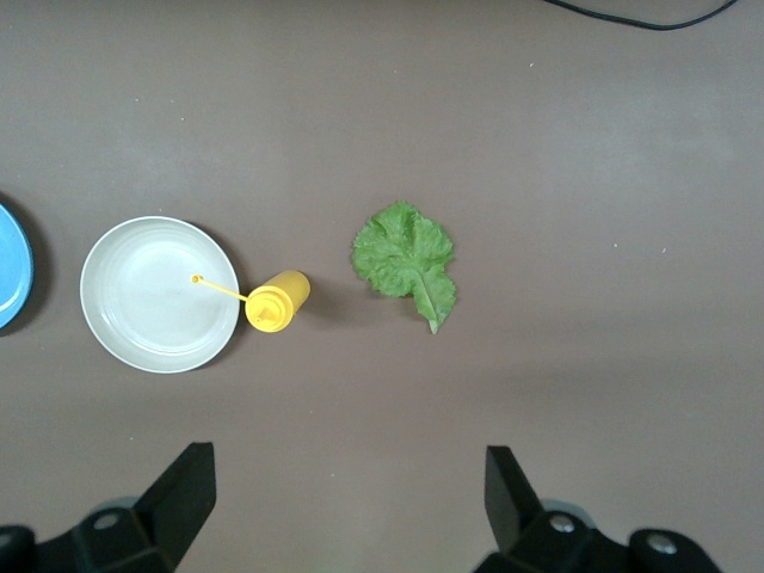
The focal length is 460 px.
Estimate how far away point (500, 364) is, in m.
0.611
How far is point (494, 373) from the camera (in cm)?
61.3
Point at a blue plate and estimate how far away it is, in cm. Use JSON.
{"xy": [14, 245], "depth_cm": 56.8}
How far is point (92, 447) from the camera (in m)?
0.623
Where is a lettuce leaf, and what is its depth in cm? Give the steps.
Pixel: (401, 250)
Opposite edges: (365, 225), (455, 292)
Span in the image = √((455 - 365)² + (292 - 225)²) = 112 px
Actual span ≈ 14.1 cm
Depth = focal length × actual span / span in the image = 460 × 14.1 / 112 = 57.9 cm
